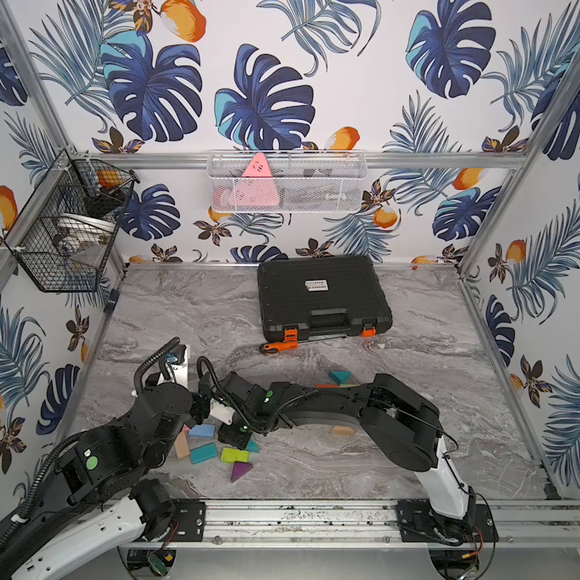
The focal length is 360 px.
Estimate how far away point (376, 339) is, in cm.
105.9
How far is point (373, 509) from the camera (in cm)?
78.7
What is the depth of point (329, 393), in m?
0.60
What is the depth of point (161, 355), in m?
0.44
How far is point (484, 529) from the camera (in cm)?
74.7
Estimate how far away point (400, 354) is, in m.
1.03
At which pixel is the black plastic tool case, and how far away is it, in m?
(304, 296), 1.085 m
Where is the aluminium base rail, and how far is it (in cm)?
(229, 523), 77.2 cm
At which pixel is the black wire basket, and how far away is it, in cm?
(61, 240), 84.9 cm
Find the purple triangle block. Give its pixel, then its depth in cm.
(239, 469), 81.6 cm
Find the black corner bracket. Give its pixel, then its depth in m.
(115, 293), 1.163 m
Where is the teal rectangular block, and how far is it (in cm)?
(204, 453), 84.7 cm
